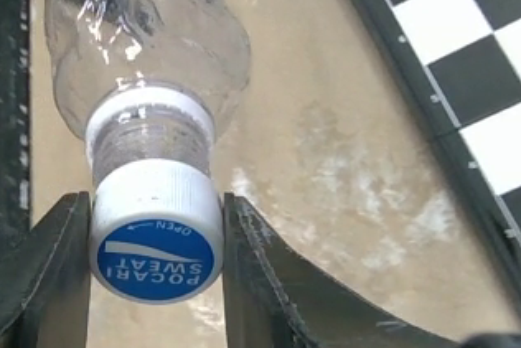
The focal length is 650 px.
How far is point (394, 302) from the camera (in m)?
0.328
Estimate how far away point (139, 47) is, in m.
0.163
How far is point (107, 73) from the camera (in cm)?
16.2
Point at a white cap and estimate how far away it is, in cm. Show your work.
Pixel: (157, 236)
Edge pixels: (156, 160), (156, 302)
Apparent size = 302 - 160 = 142 px
Actual size ≈ 2.8 cm
Distance from the camera = focal length · actual size / apparent size = 650 · 2.8 / 142 = 12.8 cm
